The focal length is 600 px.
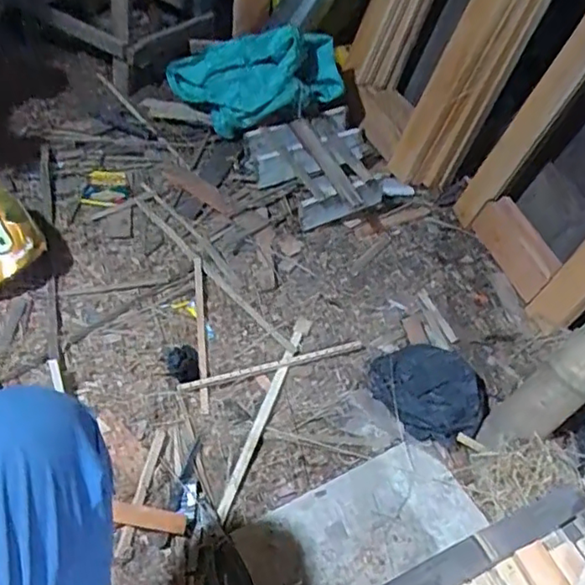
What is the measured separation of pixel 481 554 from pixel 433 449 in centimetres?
47.1

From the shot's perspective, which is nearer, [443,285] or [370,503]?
[370,503]

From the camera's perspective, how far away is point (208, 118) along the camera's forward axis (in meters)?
1.591

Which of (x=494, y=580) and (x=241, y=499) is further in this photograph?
(x=241, y=499)

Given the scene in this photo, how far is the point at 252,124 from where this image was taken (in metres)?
1.453

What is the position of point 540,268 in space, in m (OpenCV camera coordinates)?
(0.542, -0.052, 1.312)

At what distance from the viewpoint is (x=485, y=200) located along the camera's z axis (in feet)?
4.704

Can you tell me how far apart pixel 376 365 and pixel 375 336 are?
83 mm

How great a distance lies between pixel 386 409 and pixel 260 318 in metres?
0.299

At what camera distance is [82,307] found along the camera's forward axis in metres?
1.119

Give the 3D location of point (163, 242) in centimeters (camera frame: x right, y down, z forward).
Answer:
(-27.5, -10.6, 128.0)

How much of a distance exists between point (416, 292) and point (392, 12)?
2.457 feet

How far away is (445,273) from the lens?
136.2cm

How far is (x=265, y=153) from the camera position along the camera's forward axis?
1480mm

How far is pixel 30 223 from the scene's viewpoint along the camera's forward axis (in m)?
1.085

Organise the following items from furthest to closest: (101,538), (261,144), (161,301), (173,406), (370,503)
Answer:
(261,144) > (161,301) > (173,406) > (370,503) > (101,538)

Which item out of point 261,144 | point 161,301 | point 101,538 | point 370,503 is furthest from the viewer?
point 261,144

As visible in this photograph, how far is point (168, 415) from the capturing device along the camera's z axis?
1.020 metres

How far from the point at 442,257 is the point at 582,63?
1.585 ft

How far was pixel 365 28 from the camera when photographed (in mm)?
1560

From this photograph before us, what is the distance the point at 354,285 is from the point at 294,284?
13.2 cm

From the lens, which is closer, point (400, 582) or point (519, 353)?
point (400, 582)

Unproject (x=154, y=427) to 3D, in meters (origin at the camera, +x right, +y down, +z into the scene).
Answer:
(-0.228, 0.224, 0.997)
